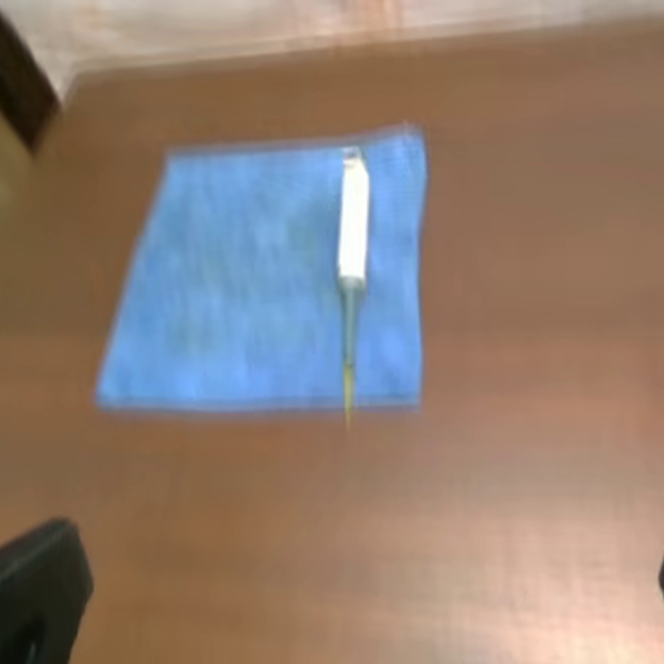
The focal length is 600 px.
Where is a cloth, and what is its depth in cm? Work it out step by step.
Position in the image: (225, 277)
Edge pixels: (130, 271), (419, 271)
Apparent size = 419 − 130 = 289 px
Real size ≈ 29.0 cm
Depth = focal length × real size / apparent size = 600 × 29.0 / 289 = 60.2 cm
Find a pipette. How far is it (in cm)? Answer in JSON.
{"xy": [353, 233], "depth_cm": 53.4}
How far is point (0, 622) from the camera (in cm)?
7.9
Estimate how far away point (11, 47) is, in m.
0.80
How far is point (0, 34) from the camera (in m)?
0.78
